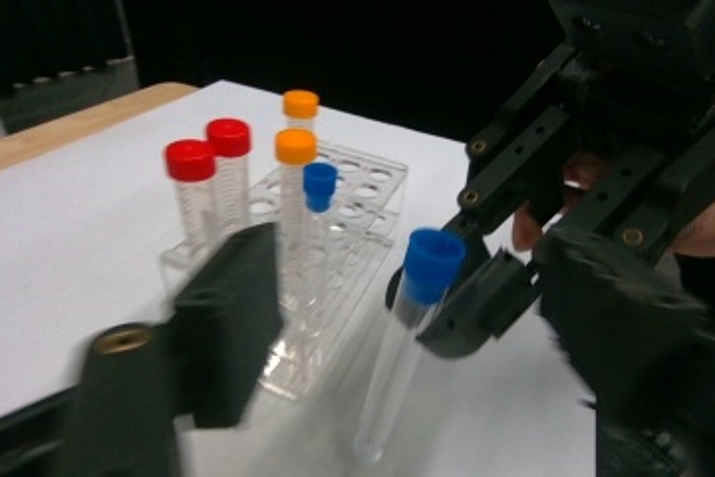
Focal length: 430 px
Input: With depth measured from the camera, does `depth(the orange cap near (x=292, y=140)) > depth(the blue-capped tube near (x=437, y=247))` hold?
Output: Yes.
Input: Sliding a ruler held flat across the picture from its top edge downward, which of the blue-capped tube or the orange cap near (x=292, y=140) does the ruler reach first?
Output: The orange cap.
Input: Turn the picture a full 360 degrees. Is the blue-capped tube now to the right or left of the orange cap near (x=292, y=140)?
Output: Right.
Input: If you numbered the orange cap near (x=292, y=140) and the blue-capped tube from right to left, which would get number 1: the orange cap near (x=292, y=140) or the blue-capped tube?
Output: The blue-capped tube.
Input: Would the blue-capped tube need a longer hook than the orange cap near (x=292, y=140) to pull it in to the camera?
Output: No.
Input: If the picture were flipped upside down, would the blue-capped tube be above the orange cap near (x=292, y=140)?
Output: Yes.
